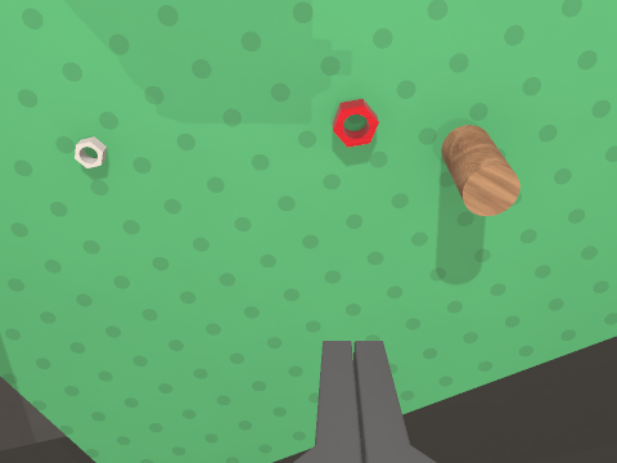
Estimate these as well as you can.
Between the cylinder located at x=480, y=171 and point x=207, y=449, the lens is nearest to the cylinder located at x=480, y=171.
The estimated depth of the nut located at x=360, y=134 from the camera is 29 cm.
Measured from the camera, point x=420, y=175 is 31 cm away.
